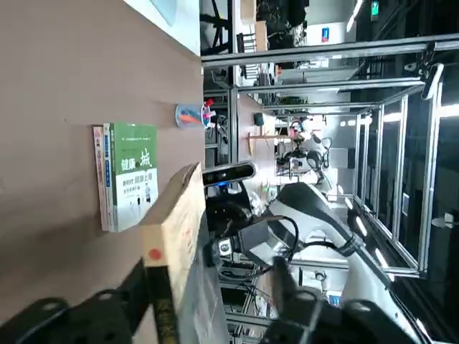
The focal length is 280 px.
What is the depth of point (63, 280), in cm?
51.8
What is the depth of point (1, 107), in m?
0.405
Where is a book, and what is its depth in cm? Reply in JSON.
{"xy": [97, 130], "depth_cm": 58.7}
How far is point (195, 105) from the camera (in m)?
0.986
